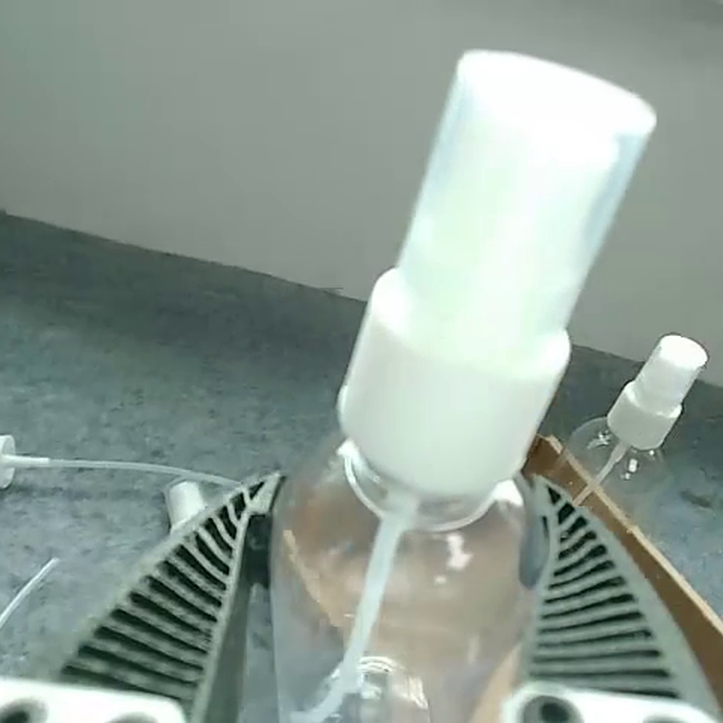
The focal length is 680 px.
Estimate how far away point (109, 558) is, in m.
0.300
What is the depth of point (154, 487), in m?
0.335
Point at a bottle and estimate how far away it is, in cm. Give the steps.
Location: (612, 451)
Edges: (603, 487), (684, 338)
Apparent size = sqrt((684 - 603)^2 + (487 - 338)^2) = 170 px
True size: about 7.0 cm
Depth = focal length * true size / apparent size = 680 * 7.0 / 170 = 28.0 cm
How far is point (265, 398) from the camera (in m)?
0.403
